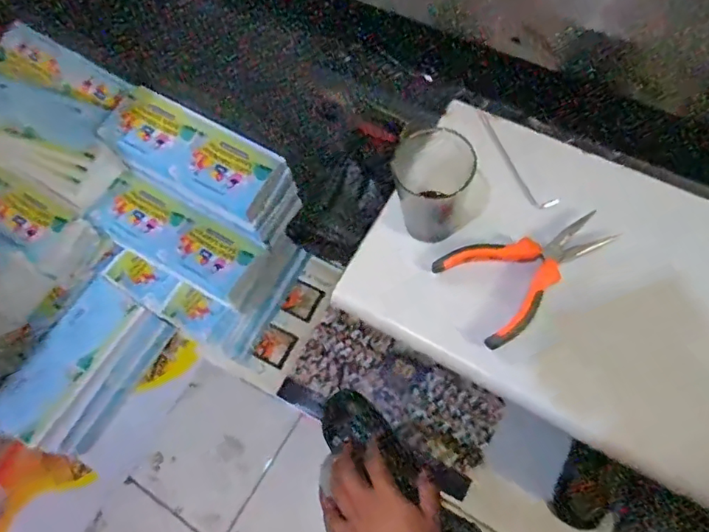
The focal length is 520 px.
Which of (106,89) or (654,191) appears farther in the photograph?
(106,89)

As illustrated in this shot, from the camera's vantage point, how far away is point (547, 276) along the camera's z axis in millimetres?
448

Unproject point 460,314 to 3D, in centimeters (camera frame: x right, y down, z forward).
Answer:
(9.3, 4.3, 46.4)

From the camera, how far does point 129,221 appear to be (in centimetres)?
97.0

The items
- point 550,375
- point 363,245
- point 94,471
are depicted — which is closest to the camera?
point 550,375

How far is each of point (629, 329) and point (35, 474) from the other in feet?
3.749

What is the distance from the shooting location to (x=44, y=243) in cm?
100.9

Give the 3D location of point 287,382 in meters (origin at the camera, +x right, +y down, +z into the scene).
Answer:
(-0.145, 0.250, 1.129)

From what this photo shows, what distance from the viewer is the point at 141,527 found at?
1046 mm

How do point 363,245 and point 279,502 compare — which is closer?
point 363,245

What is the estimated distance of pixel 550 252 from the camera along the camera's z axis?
1.522 feet

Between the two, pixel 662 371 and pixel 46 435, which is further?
pixel 46 435

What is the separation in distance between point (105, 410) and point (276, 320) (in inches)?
15.81

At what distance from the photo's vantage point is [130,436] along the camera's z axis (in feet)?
3.677

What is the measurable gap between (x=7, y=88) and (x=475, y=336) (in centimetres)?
102.4

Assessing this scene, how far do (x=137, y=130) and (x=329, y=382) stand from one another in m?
0.619

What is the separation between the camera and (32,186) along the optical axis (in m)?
0.953

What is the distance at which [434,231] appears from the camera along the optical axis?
485mm

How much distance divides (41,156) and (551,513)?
1143 millimetres

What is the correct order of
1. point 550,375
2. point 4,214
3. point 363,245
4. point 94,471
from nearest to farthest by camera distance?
point 550,375 → point 363,245 → point 4,214 → point 94,471

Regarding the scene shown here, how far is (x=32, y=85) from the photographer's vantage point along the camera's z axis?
99.7 centimetres

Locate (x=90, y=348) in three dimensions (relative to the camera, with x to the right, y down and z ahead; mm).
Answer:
(-546, 170, 1083)

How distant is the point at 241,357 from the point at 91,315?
1.038 feet
